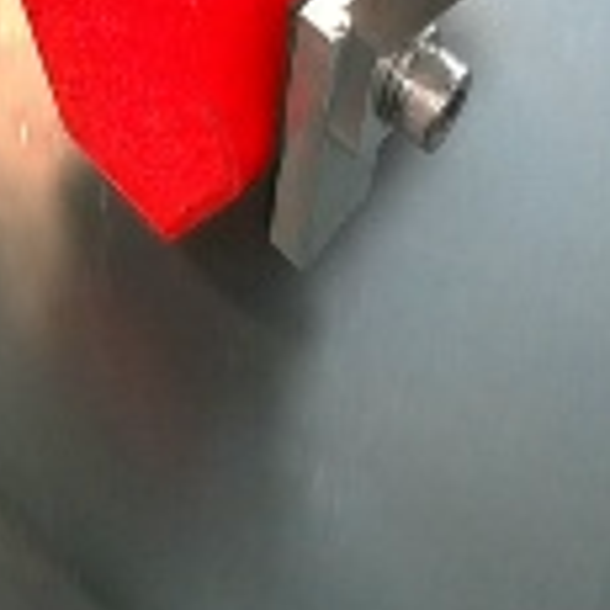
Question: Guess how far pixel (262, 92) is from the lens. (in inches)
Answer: 5.1 inches

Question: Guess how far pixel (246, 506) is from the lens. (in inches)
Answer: 5.5 inches

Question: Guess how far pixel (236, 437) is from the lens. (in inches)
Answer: 5.6 inches

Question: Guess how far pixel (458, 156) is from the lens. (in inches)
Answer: 7.1 inches

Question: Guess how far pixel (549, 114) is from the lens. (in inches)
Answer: 7.4 inches

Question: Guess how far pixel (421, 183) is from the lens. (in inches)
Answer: 6.9 inches

